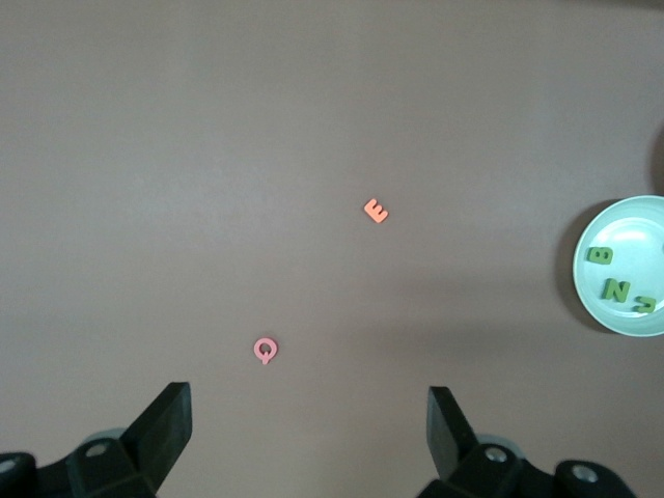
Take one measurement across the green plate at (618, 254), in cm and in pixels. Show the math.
Physical size: about 18.5 cm
Edges: (618, 201), (618, 332)
Size in pixels = 332 - 201 = 131 px
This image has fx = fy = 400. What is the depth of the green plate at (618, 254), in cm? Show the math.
Distance = focal length * physical size / size in pixels = 400 * 18.5 / 131 = 56.5 cm
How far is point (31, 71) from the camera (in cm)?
57.6
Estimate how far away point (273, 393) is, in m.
0.60
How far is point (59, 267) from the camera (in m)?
0.59
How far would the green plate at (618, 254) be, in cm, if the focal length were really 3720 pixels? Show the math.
Distance = focal length * physical size / size in pixels = 3720 * 18.5 / 131 = 525.3 cm
